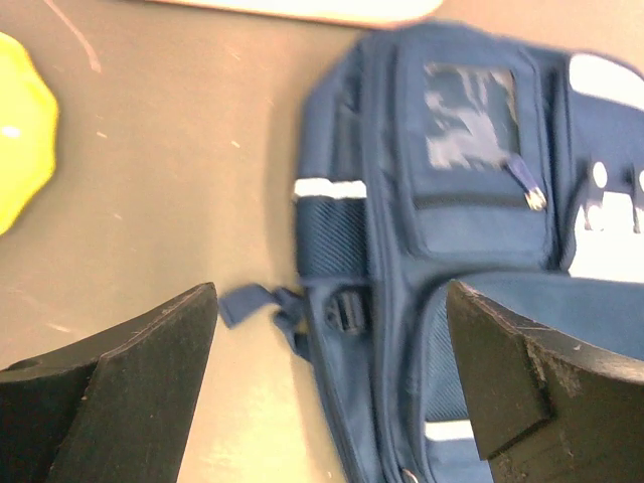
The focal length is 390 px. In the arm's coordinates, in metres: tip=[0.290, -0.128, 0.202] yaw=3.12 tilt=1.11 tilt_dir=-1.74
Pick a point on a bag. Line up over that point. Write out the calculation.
Bag: pixel (459, 145)
Spot straight below the gripper: (267, 312)
Error right in the picture ≈ 0.118 m
Error up in the picture ≈ 0.113 m
Picture right, in the arm's axes = (cos(yaw), sin(yaw)) = (cos(3.12), sin(3.12)) = (-1.000, 0.022)
Picture up, in the arm's axes = (-sin(yaw), cos(yaw)) = (-0.022, -1.000)
Move = error right × picture right + error up × picture up = 0.118 × (-1.000, 0.022) + 0.113 × (-0.022, -1.000) = (-0.120, -0.110) m
Goal = tip + move = (0.290, -0.128) + (-0.120, -0.110) = (0.170, -0.238) m
Distance to move = √((-0.120)² + (-0.110)²) = 0.163 m
Lined up already (within 0.02 m)? 0.163 ≥ 0.02, so no
